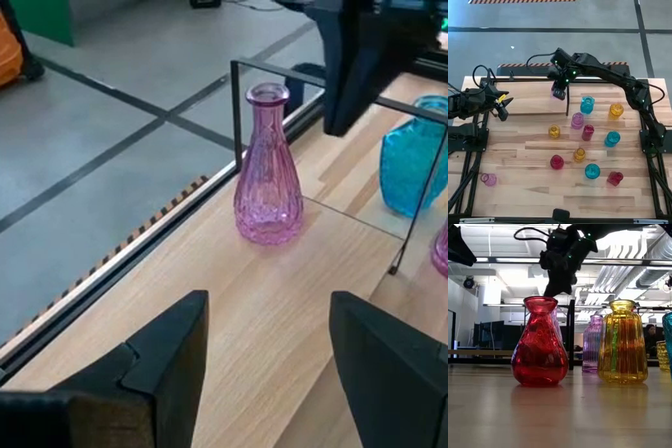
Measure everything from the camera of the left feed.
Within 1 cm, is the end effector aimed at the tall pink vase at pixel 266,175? No
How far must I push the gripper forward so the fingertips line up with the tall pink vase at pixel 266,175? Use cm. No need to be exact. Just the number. 30
